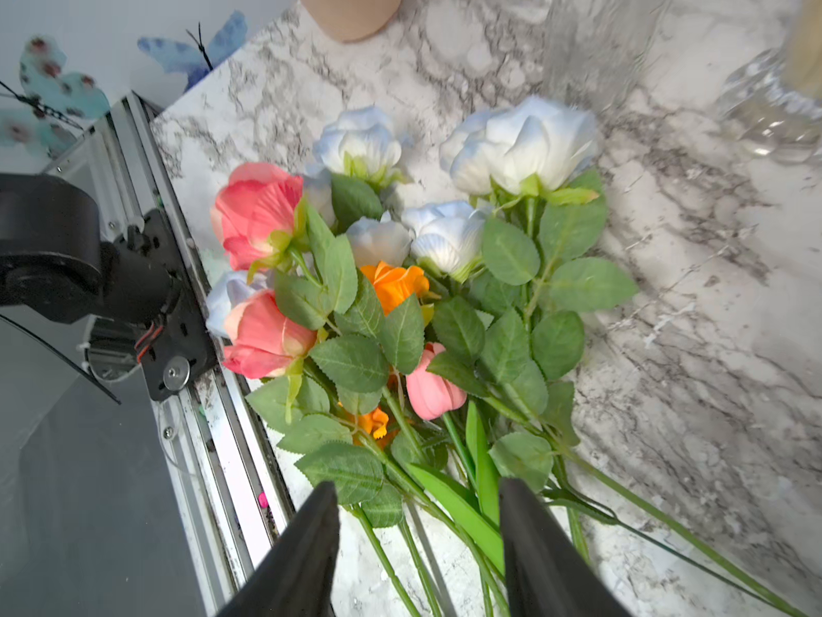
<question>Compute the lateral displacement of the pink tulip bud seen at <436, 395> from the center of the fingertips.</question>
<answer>1.5 centimeters to the right</answer>
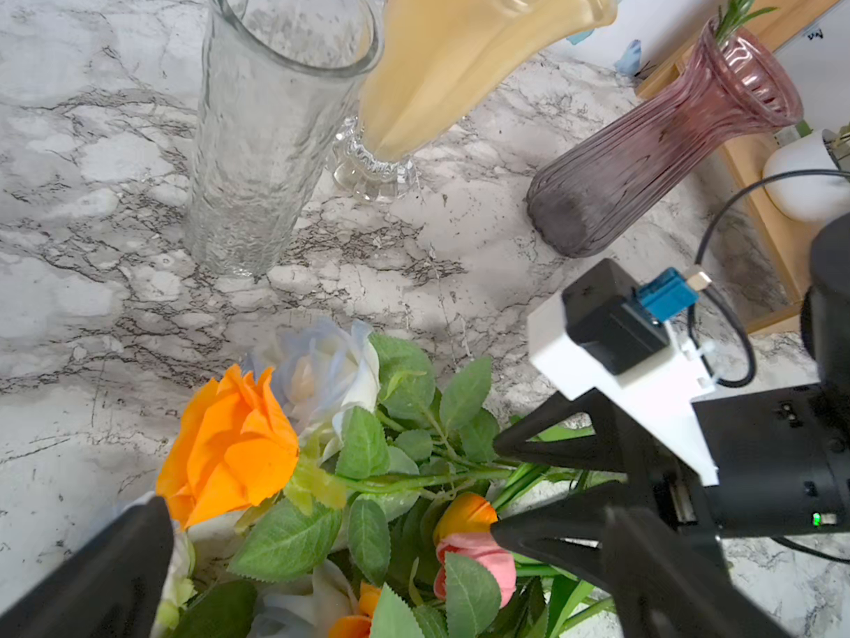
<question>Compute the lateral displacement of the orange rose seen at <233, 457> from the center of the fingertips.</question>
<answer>6.5 centimeters to the left</answer>
